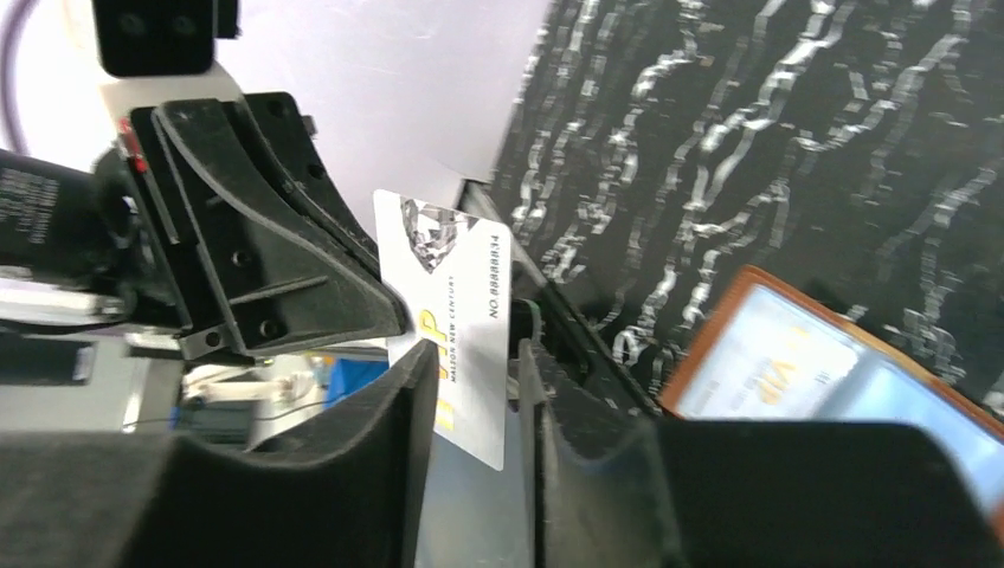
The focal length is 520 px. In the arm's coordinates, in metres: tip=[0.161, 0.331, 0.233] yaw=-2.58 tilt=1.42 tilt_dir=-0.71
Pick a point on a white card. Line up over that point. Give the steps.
White card: at (444, 247)
Where the gripper would land: (484, 351)
Offset right in the picture ≈ 0.007 m (as if seen from straight overhead; perspective puts the point's pixel left of the landing spot)
Offset up in the picture ≈ 0.026 m
Picture right, in the arm's axes = (cos(yaw), sin(yaw)) = (cos(-2.58), sin(-2.58)) = (-0.846, -0.533)
Picture up, in the arm's axes = (-sin(yaw), cos(yaw)) = (0.533, -0.846)
Move = offset right × picture right + offset up × picture up = 0.007 × (-0.846, -0.533) + 0.026 × (0.533, -0.846) = (0.008, -0.026) m
Target = tip + move = (0.161, 0.331) + (0.008, -0.026) = (0.169, 0.305) m
Distance to move = √(0.008² + (-0.026)²) = 0.027 m
Already lined up (within 0.02 m)? 0.027 ≥ 0.02, so no
